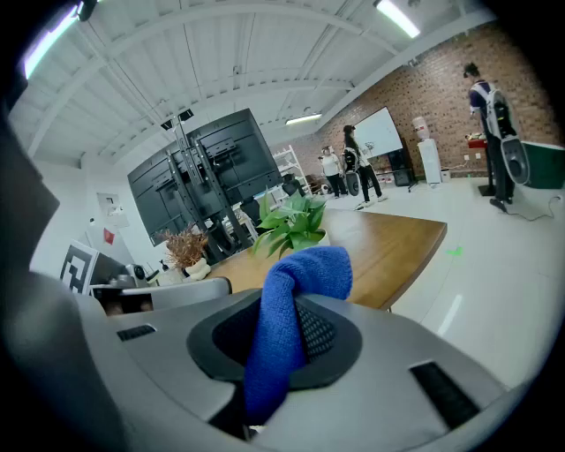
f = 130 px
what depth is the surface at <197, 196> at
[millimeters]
I'd say 831 millimeters.
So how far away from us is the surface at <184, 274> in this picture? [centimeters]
Around 55.5 centimeters.
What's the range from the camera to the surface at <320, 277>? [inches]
Maybe 3.9 inches.
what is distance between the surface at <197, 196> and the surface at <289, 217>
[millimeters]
I'd say 840 millimeters.
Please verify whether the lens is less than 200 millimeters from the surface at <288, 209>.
no
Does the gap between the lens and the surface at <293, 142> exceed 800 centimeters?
no
